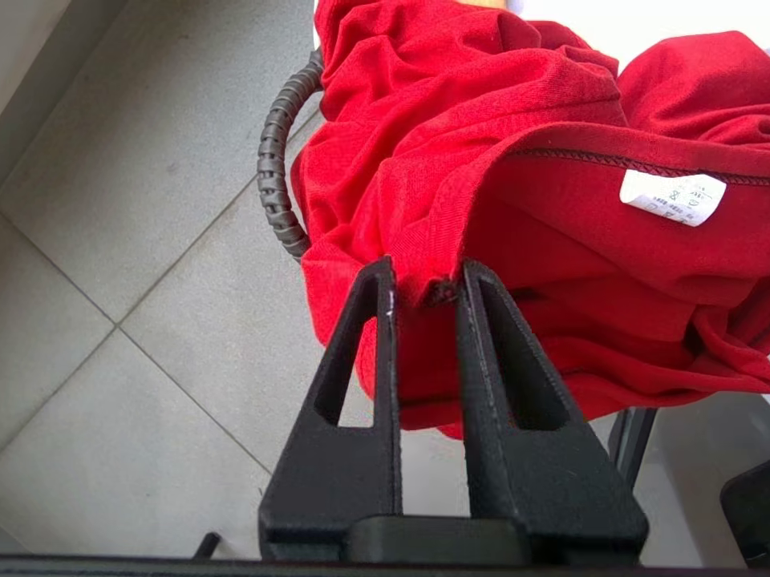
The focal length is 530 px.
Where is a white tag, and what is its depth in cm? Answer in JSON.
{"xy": [682, 197], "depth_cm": 16.2}
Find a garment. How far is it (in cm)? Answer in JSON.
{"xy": [486, 131], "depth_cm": 16.5}
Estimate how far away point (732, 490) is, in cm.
39.7
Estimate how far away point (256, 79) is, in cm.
59.1
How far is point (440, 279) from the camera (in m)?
0.130
